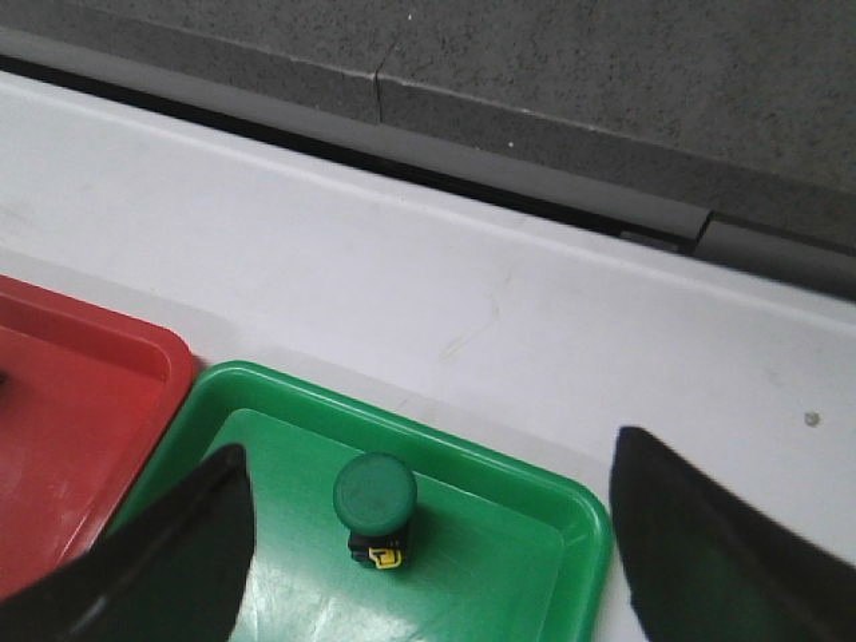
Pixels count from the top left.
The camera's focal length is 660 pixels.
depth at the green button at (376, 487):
0.300 m
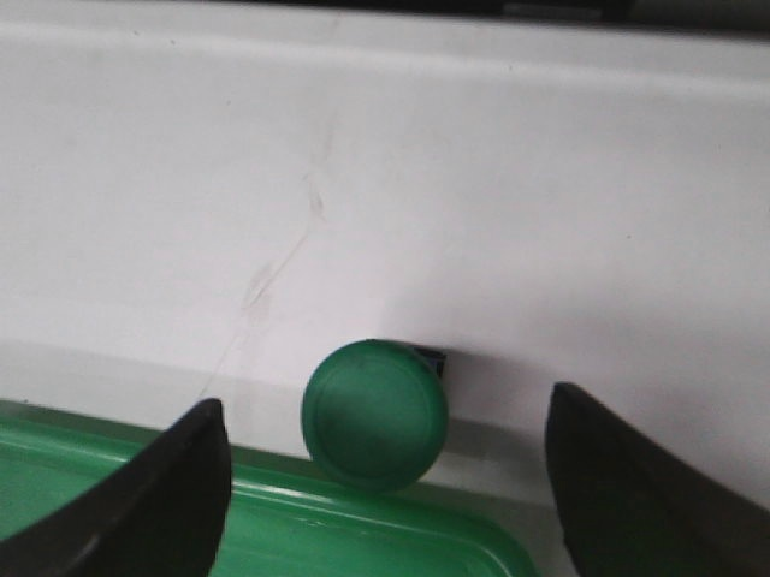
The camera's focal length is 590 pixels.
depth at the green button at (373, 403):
0.156 m
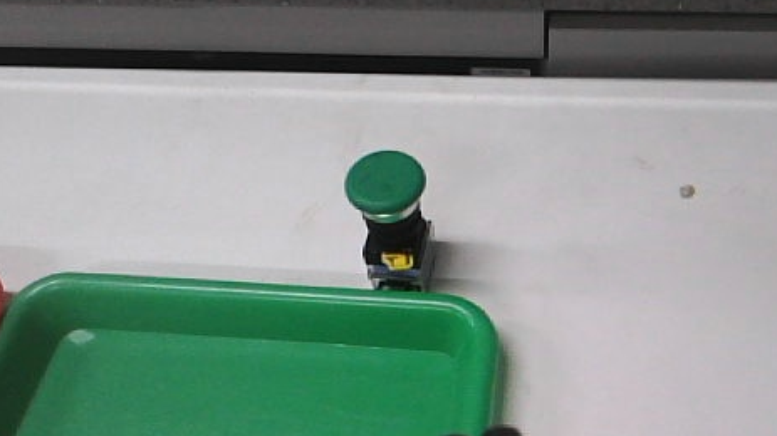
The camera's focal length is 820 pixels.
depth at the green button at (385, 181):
0.387 m
